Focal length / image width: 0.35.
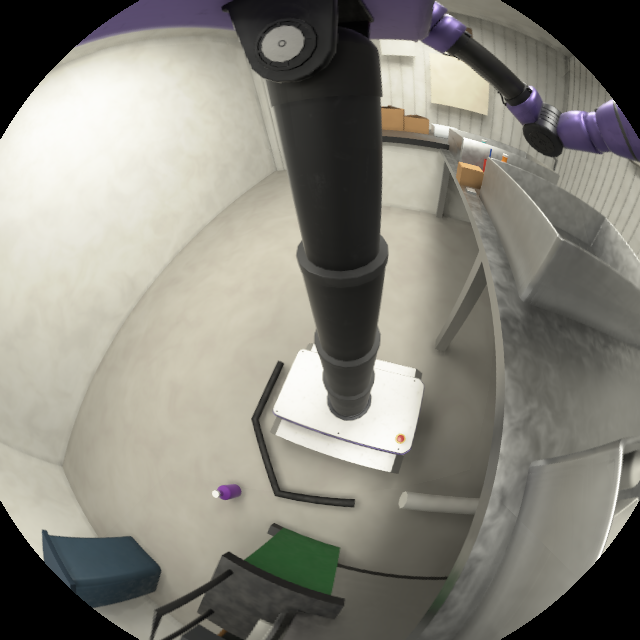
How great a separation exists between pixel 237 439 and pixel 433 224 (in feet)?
8.94

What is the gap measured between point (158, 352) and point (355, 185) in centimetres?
213.4

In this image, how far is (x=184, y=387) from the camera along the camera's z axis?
1403mm

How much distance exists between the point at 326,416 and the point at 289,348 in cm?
64.9

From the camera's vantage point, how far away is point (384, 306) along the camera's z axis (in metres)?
1.57

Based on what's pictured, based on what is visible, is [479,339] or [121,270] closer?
[479,339]

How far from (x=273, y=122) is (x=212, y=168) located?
1.75m

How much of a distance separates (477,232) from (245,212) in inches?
120.88

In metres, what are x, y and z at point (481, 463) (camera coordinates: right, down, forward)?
(0.933, 0.829, 0.844)

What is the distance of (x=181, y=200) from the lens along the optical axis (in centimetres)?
233.9

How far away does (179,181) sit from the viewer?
2.18 metres

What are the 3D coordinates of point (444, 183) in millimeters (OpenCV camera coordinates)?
(1338, -1467, 1798)

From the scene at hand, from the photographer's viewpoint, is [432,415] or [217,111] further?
[217,111]

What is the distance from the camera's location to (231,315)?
1736 millimetres

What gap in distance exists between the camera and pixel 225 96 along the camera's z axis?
205.6 cm

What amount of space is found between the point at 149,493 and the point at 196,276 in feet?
7.07

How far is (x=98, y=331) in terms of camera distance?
1637 millimetres

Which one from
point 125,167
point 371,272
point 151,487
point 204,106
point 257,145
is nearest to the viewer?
point 371,272

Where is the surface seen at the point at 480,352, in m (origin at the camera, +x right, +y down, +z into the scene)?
(1.107, 0.224, 1.237)

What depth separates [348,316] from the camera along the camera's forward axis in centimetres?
32.4

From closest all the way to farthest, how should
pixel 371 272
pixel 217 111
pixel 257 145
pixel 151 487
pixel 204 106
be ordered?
pixel 371 272
pixel 151 487
pixel 204 106
pixel 217 111
pixel 257 145

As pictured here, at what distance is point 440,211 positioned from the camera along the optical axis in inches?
82.29

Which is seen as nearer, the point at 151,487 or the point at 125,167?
the point at 151,487
